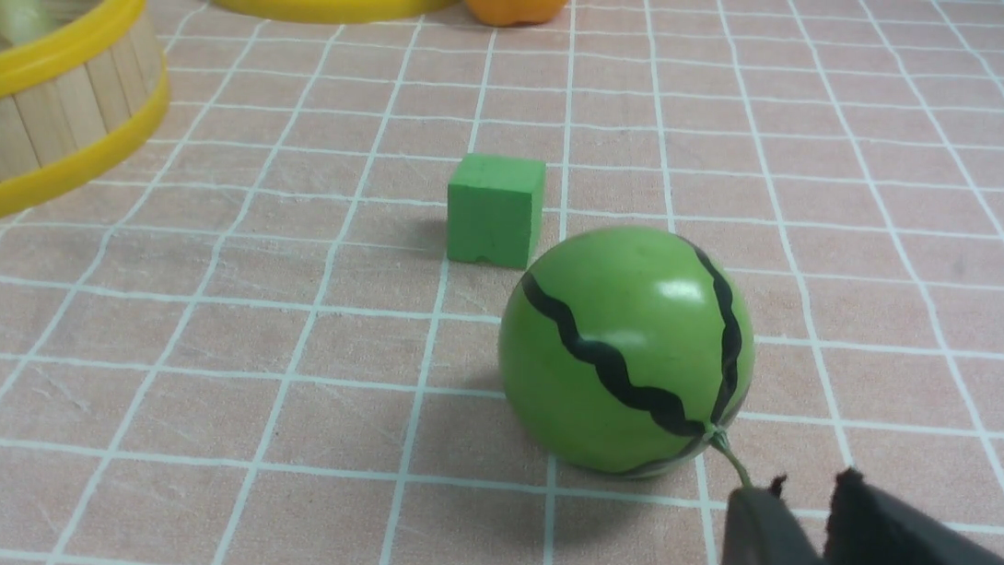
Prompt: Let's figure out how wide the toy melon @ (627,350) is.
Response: Approx. 7.4 centimetres

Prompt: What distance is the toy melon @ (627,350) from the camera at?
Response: Approx. 22.3 centimetres

